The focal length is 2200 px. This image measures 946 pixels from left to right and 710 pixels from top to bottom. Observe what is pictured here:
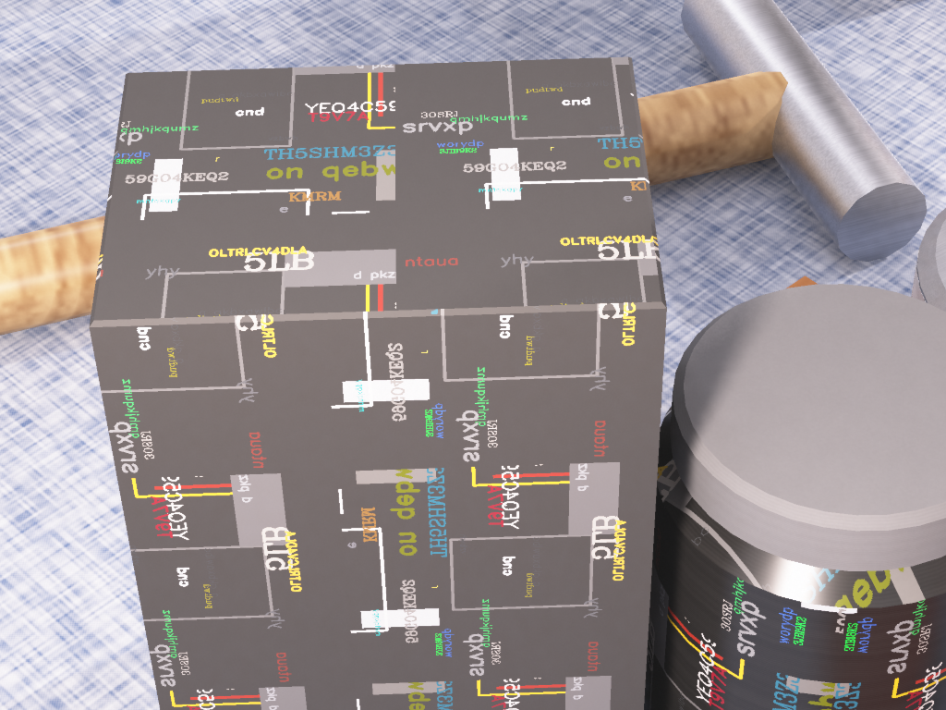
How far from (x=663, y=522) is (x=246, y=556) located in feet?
0.277

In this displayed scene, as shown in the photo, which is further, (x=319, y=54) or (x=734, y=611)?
(x=319, y=54)

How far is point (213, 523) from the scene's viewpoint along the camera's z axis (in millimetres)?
392

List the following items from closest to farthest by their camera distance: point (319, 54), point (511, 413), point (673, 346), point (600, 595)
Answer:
1. point (511, 413)
2. point (600, 595)
3. point (673, 346)
4. point (319, 54)

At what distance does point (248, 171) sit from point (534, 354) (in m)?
0.063

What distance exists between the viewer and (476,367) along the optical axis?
0.368 meters

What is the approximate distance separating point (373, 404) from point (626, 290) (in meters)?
0.047

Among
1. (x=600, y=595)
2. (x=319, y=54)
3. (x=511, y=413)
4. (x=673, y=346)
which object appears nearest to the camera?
(x=511, y=413)

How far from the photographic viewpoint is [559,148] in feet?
1.281

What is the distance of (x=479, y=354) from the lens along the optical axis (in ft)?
1.201

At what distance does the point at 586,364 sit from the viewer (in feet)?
1.209

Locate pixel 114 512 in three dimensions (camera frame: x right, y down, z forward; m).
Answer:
(-0.089, 0.039, 0.544)

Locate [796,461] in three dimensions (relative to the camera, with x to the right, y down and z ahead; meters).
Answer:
(0.060, 0.020, 0.407)

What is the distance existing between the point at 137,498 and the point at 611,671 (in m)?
0.100

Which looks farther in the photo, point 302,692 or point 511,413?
point 302,692

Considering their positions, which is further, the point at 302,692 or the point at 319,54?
the point at 319,54

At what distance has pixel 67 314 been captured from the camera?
58.5 centimetres

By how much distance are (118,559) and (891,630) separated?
0.203 metres

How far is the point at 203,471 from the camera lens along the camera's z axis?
383 millimetres

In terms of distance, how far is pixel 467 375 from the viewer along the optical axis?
1.212 feet

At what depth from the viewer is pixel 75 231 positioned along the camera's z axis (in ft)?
1.913

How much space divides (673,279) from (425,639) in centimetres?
21.1

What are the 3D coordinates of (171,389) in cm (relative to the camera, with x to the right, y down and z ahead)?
(-5.1, 0.6, 37.0)
